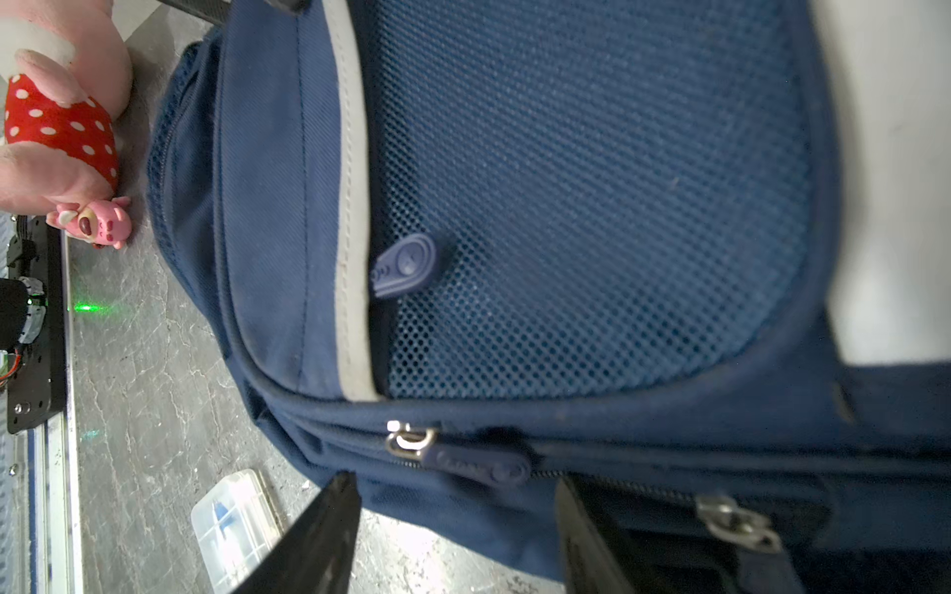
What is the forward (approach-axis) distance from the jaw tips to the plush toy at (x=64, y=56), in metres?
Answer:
0.26 metres.
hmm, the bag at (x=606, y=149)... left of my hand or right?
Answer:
Right.
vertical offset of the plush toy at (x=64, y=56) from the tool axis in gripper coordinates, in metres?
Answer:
0.13 metres up.
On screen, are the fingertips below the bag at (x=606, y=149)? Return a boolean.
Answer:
True.
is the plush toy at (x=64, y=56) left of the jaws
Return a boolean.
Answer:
True
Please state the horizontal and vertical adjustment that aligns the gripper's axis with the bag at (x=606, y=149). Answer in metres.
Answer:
0.03 metres right, 0.08 metres up.
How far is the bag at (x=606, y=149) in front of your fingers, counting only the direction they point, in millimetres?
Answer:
15 millimetres.
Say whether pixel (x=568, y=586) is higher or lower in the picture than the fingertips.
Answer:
Lower.
